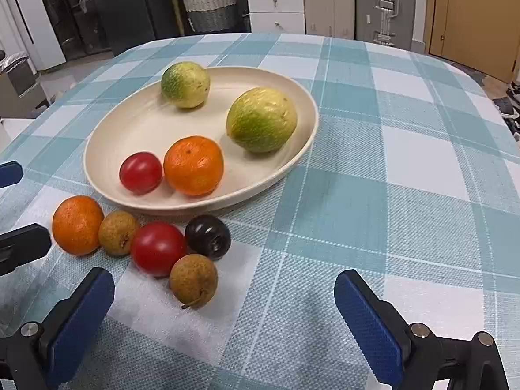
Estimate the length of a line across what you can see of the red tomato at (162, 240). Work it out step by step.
True span ≈ 3.3 cm
Opposite edges: (140, 268), (175, 226)
Apparent span = √((175 - 140)² + (268 - 226)²) = 55 px
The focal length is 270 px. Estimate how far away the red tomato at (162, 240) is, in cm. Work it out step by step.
Distance from the camera = focal length × true span / apparent span = 270 × 3.3 / 55 = 16.2 cm
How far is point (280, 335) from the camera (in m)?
0.13
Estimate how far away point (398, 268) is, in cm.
14.2
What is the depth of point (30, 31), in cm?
219.2
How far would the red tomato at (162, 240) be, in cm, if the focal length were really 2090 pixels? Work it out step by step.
Distance from the camera = focal length × true span / apparent span = 2090 × 3.3 / 55 = 125.4 cm
